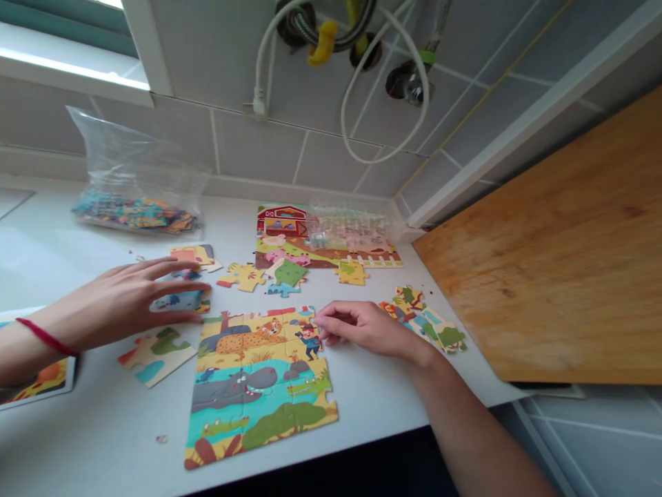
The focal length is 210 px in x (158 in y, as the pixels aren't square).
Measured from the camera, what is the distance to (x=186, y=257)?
34.1cm

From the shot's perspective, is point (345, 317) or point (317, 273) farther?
point (317, 273)

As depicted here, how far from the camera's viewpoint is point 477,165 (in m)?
0.35

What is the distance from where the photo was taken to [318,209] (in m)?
0.47

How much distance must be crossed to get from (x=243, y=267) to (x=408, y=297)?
1.034 feet

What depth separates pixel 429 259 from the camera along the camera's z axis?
49.2 cm

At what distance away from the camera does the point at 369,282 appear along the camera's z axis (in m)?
0.42

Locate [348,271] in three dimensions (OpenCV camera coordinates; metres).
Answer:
(0.035, 0.060, 0.421)

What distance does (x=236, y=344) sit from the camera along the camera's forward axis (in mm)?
288

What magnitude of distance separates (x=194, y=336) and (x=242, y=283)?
0.11 m

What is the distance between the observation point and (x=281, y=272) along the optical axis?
1.235 ft

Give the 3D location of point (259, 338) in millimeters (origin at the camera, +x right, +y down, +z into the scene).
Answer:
(-98, 162, 300)

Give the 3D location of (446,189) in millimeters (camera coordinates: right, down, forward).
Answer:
(217, -147, 397)

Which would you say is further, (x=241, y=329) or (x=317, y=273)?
(x=317, y=273)

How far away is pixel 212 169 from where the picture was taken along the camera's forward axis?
411mm

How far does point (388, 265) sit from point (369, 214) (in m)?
0.15

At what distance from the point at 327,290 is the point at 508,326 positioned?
0.30m

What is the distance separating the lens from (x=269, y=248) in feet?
1.34

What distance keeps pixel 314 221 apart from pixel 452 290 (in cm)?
34.5

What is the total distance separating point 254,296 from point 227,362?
4.39 inches

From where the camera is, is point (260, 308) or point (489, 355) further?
point (489, 355)
